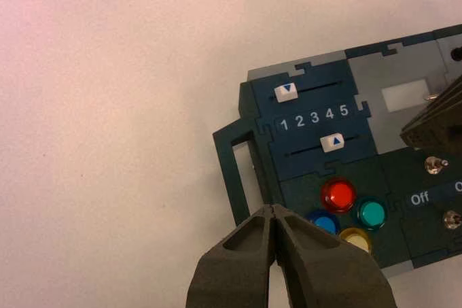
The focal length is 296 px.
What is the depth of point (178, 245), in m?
0.335
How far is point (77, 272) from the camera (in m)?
0.323
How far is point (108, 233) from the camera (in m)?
0.331
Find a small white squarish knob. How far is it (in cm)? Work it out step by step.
Pixel: (332, 142)
Edges: (322, 145), (344, 139)
Size in pixels = √((344 − 322)² + (145 − 139)²) = 23 px
Physical size ≈ 2.0 cm
Depth = focal length × physical size / size in pixels = 296 × 2.0 / 23 = 25.7 cm
